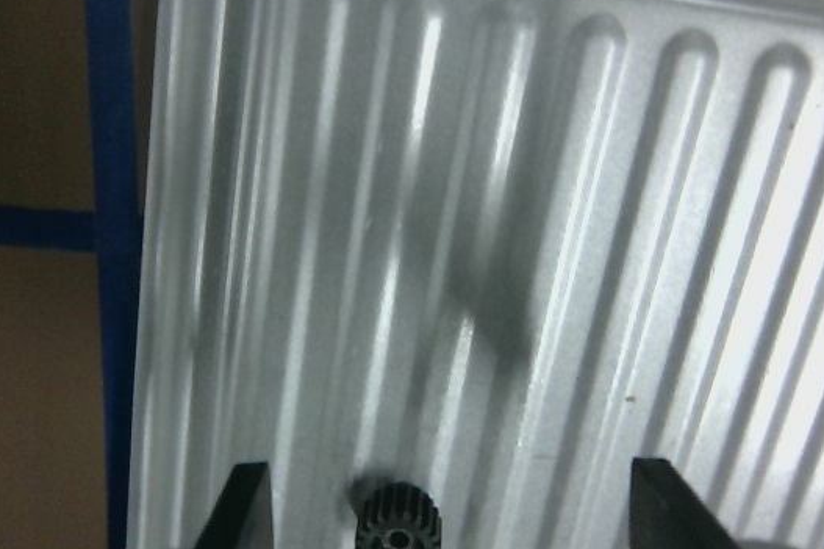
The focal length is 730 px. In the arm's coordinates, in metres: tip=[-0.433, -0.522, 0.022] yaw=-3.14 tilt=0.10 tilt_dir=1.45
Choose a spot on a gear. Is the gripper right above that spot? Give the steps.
Gear: at (399, 531)
Where the gripper would land: (442, 436)
Error right in the image ≈ -0.011 m
Error up in the image ≈ -0.022 m
Image right, in the arm's axes = (cos(yaw), sin(yaw)) = (cos(-3.14), sin(-3.14)) = (-1.000, -0.002)
Image up, in the arm's axes = (-sin(yaw), cos(yaw)) = (0.002, -1.000)
Move = error right × image right + error up × image up = -0.011 × (-1.000, -0.002) + (-0.022) × (0.002, -1.000) = (0.011, 0.022) m
Goal = tip + move = (-0.433, -0.522) + (0.011, 0.022) = (-0.422, -0.500) m
Length of the move = √(0.011² + 0.022²) = 0.025 m
Lined up (within 0.02 m)? 0.025 ≥ 0.02, so no
